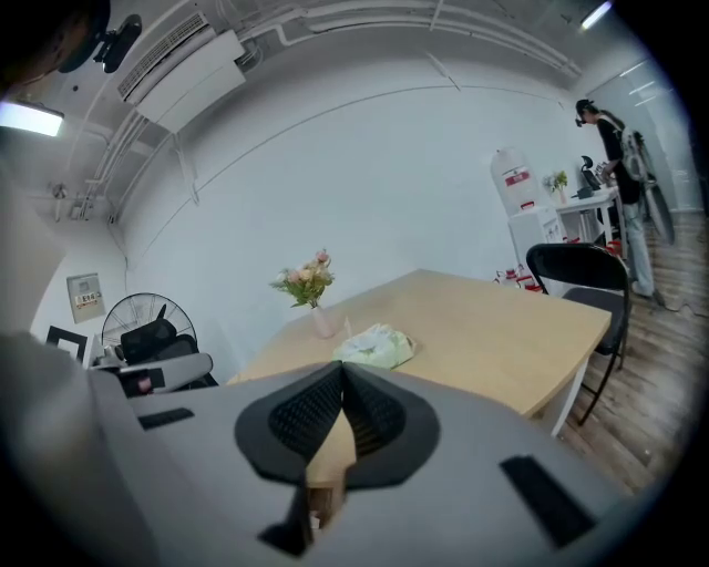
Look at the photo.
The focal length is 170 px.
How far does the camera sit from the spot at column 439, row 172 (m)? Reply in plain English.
The distance from the camera to the spot at column 439, row 172 is 0.945 m.
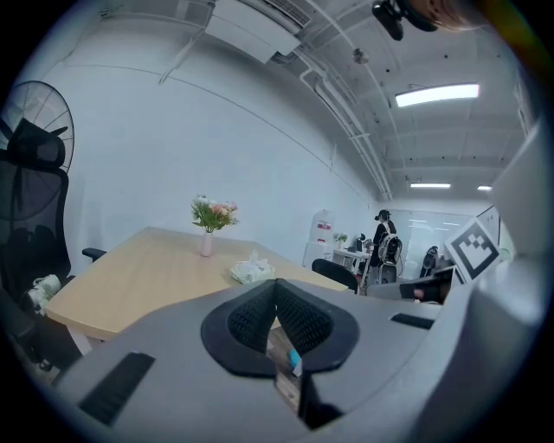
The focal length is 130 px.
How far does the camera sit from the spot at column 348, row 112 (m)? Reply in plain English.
The distance from the camera to the spot at column 348, row 112 is 1.379 m.
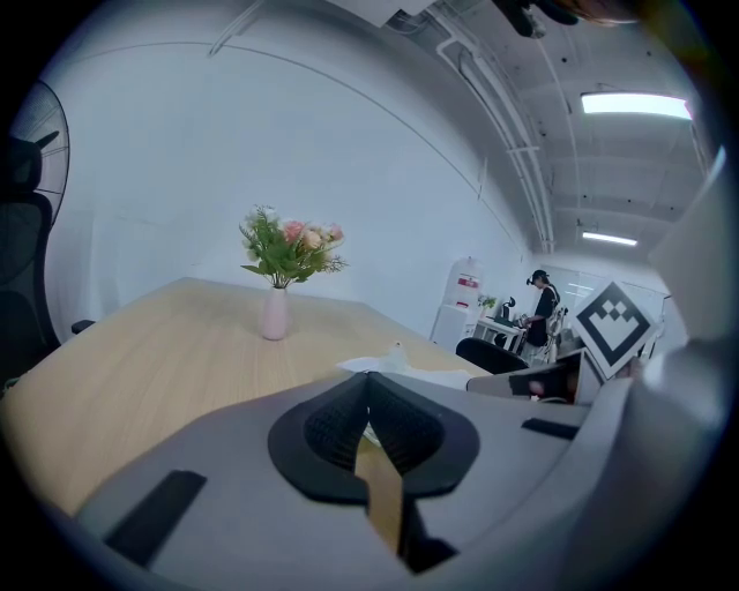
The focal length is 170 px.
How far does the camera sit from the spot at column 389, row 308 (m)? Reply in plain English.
The distance from the camera to the spot at column 389, row 308 is 1.242 m.
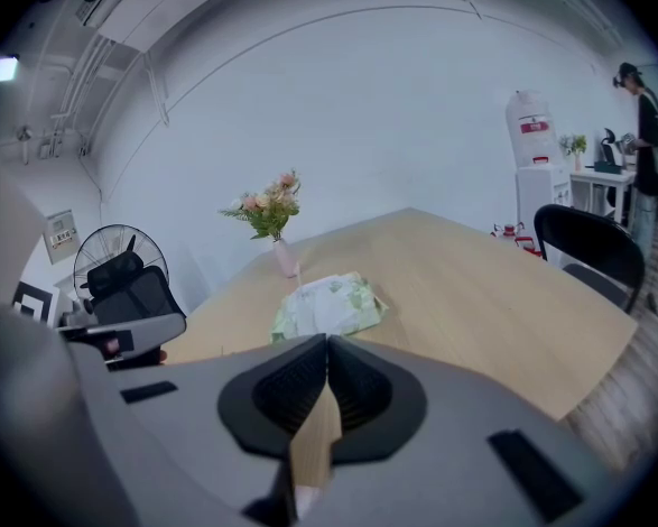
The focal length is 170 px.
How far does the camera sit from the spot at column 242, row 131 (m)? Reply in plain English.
The distance from the camera to the spot at column 242, row 131 is 0.799 m.
